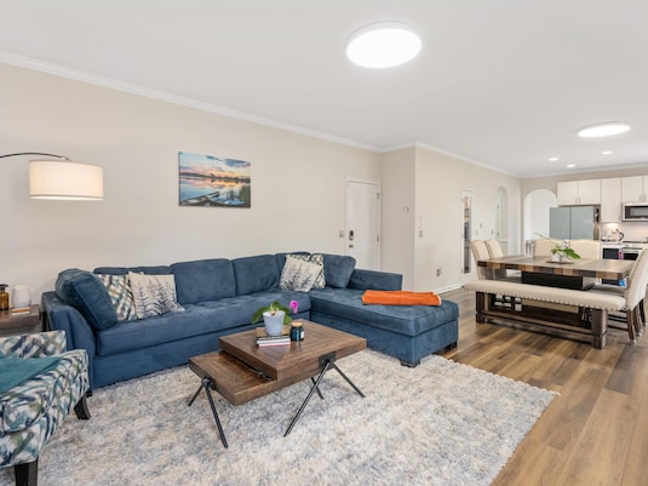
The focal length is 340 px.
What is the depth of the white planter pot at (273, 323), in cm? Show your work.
Edges: (274, 311), (274, 337)
Physical size ~ 17.3 cm
Size in the image = 337 - 311 = 26 px
Depth = focal length * physical size / size in the image = 340 * 17.3 / 26 = 226.2 cm
